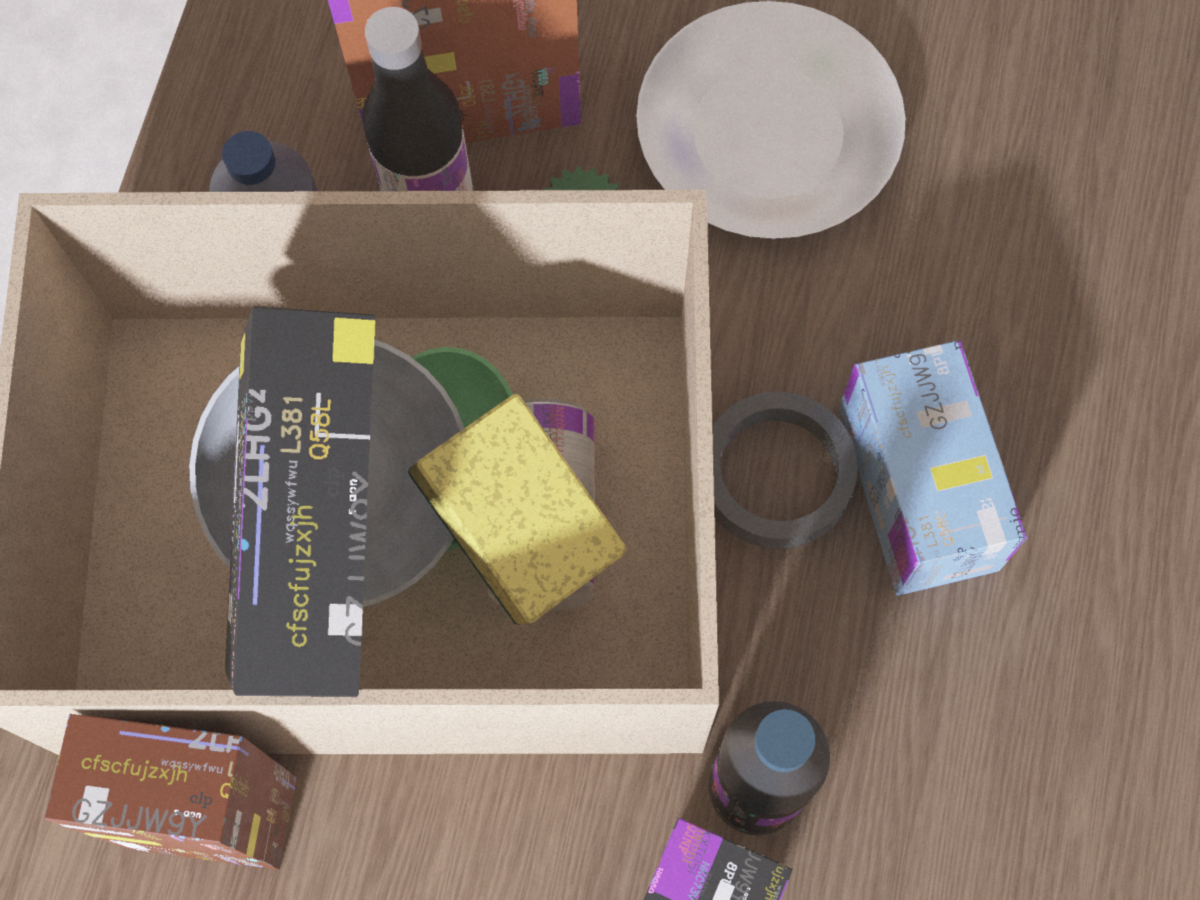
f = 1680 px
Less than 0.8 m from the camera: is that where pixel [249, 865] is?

No

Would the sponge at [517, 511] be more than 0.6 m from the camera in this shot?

Yes

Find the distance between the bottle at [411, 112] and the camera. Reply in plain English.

Close to 0.993 m.

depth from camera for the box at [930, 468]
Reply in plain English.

The camera is 1.015 m from the box at [930, 468].

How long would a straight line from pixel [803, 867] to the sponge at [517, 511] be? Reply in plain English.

About 0.284 m.

